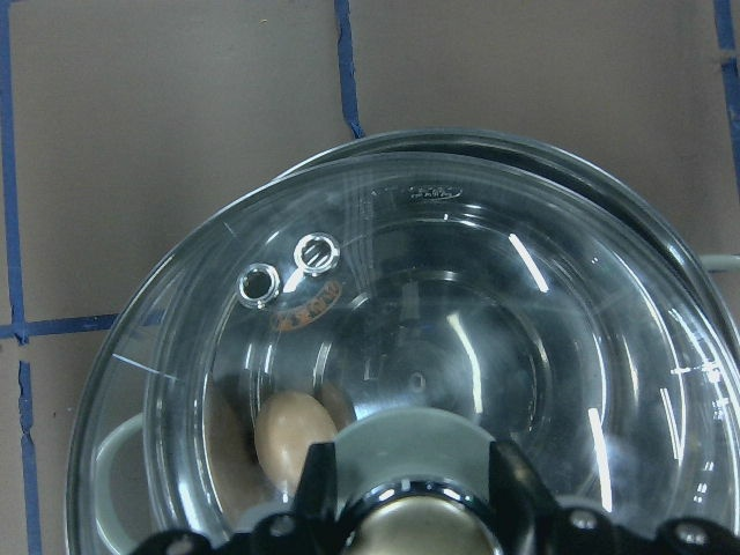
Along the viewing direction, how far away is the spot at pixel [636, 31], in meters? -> approximately 0.339 meters
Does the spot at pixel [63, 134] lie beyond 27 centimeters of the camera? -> yes
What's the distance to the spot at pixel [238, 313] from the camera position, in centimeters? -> approximately 23.6 centimeters
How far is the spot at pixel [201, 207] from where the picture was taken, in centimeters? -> approximately 35.8 centimeters
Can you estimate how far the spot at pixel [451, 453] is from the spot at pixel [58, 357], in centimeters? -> approximately 31.5 centimeters
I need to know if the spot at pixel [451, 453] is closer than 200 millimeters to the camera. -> yes
